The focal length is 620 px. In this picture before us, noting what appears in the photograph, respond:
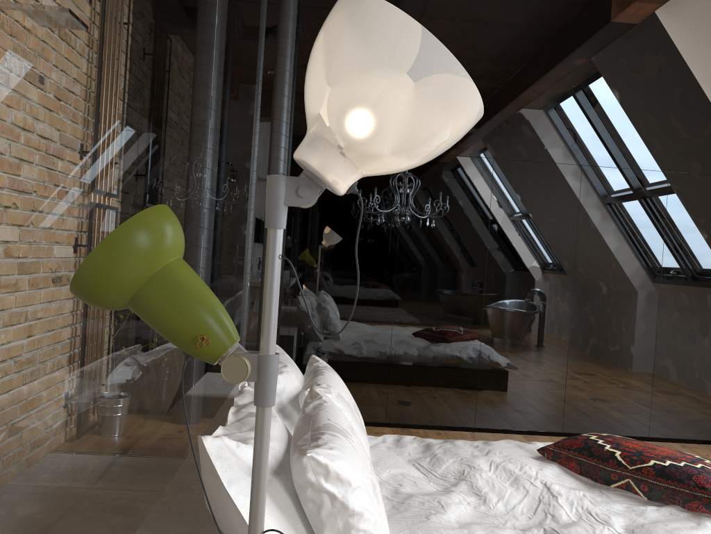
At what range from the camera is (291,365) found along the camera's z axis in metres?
2.55

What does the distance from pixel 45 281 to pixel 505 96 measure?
13.4 ft

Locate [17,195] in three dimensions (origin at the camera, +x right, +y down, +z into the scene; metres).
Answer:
(-0.46, -0.10, 0.85)

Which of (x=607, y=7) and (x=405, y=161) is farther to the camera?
(x=607, y=7)

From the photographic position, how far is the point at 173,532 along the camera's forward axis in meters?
1.55

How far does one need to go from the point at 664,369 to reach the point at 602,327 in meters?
0.58

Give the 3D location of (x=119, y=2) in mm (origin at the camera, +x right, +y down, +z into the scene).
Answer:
(-455, -508, 1184)

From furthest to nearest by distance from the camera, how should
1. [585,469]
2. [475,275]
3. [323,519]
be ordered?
[475,275] → [585,469] → [323,519]

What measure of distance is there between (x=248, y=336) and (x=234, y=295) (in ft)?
4.95

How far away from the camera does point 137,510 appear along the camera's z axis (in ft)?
5.08

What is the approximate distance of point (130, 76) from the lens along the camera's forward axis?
50.4 inches

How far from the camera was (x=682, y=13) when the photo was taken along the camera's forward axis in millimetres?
4308

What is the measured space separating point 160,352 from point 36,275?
0.79 meters

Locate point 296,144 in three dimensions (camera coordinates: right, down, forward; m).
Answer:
(-0.43, -0.88, 4.44)

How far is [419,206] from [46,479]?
3704 millimetres

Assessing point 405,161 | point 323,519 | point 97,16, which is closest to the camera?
point 405,161

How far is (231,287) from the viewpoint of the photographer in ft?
9.47

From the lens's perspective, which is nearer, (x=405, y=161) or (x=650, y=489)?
(x=405, y=161)

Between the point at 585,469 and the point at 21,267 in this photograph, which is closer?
the point at 21,267

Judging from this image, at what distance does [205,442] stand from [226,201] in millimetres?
1429

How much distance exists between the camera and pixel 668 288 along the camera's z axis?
181 inches

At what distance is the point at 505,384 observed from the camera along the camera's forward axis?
14.9 ft

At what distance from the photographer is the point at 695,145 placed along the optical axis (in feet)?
15.0
